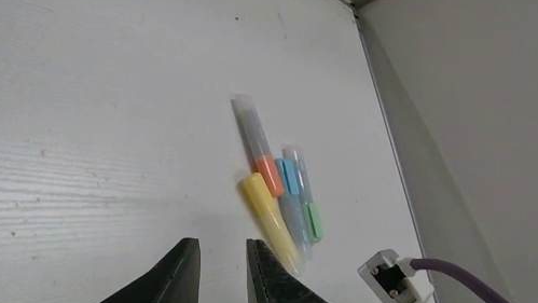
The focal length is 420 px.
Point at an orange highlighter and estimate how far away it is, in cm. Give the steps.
Position in the image: (246, 112)
Endpoints: (239, 95), (276, 197)
Span in the image = sqrt((276 - 239)^2 + (197 - 95)^2) = 109 px
Physical span ≈ 12.0 cm
Depth = focal length * physical span / span in the image = 420 * 12.0 / 109 = 46.2 cm
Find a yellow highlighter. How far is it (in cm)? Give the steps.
Position in the image: (254, 189)
Endpoints: (249, 175), (297, 275)
Span in the image = sqrt((297 - 249)^2 + (275 - 175)^2) = 111 px
Physical span ≈ 12.0 cm
Depth = focal length * physical span / span in the image = 420 * 12.0 / 111 = 45.4 cm
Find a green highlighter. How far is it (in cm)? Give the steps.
Position in the image: (291, 151)
Endpoints: (289, 145), (320, 237)
Span in the image = sqrt((320 - 289)^2 + (237 - 145)^2) = 97 px
Physical span ≈ 11.5 cm
Depth = focal length * physical span / span in the image = 420 * 11.5 / 97 = 49.8 cm
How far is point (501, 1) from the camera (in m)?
0.713
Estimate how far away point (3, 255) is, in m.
0.259
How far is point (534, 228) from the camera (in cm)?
67.9
